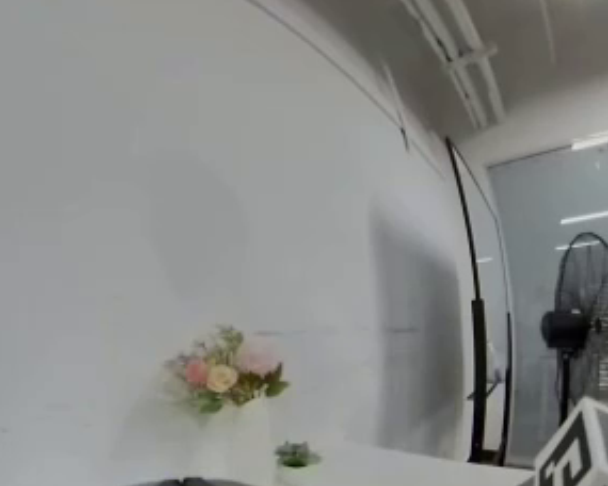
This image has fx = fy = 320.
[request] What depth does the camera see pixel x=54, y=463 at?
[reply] 26.8cm
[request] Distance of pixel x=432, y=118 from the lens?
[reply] 323.0cm
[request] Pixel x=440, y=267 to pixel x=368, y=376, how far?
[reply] 118.3cm
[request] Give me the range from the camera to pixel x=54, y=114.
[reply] 42.0cm
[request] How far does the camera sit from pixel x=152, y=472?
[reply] 38.3cm
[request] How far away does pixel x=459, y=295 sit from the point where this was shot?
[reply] 237.1cm
